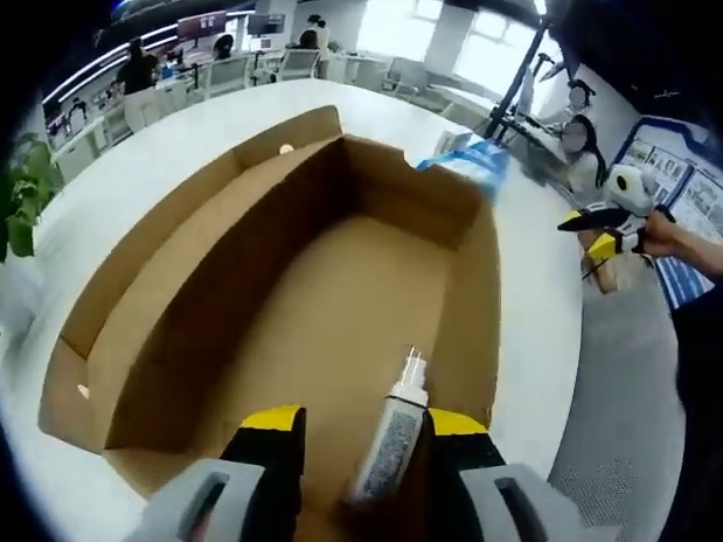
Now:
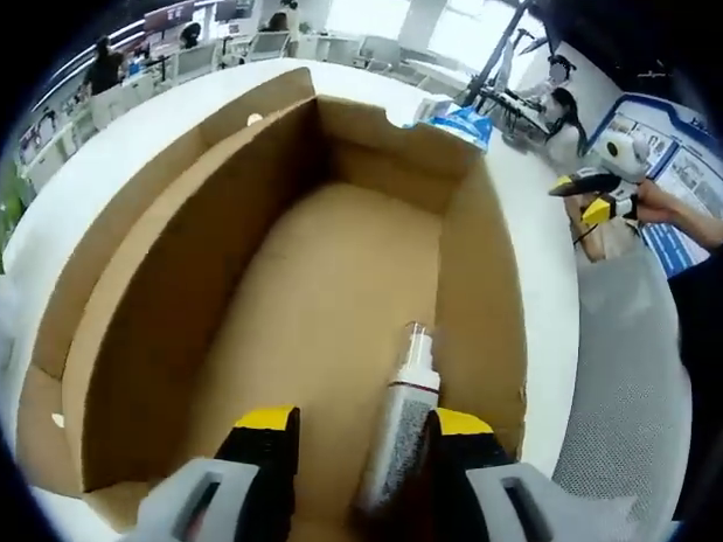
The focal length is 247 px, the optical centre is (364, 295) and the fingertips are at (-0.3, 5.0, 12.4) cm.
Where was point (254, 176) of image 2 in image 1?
[287, 209]
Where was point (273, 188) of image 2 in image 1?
[302, 218]
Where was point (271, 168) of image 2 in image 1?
[301, 200]
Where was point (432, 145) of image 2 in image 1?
[444, 186]
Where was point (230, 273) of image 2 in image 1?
[256, 294]
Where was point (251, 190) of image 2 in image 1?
[284, 222]
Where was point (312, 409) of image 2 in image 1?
[317, 411]
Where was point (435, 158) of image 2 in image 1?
[447, 197]
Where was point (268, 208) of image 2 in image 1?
[295, 237]
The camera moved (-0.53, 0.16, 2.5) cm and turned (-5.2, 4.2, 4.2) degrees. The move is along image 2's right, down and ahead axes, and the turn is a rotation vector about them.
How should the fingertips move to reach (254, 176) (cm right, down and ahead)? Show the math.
In image 1: (287, 209)
Lens distortion: too large to triangulate
Depth by eye ≈ 13.2 cm
Right of the camera ≈ -7.0 cm
Down from the camera ≈ -7.6 cm
From the fingertips = (right, down, depth) - fingertips = (-7.0, -7.6, 13.2) - (-0.3, 5.0, 12.4) = (-6.7, -12.6, 0.8) cm
Between the fingers? no
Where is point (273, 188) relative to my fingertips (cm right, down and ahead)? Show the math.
In image 1: (302, 218)
Lens distortion: too large to triangulate
Depth by eye ≈ 16.3 cm
Right of the camera ≈ -6.8 cm
Down from the camera ≈ -8.0 cm
From the fingertips = (right, down, depth) - fingertips = (-6.8, -8.0, 16.3) - (-0.3, 5.0, 12.4) = (-6.5, -13.0, 3.9) cm
Between the fingers? no
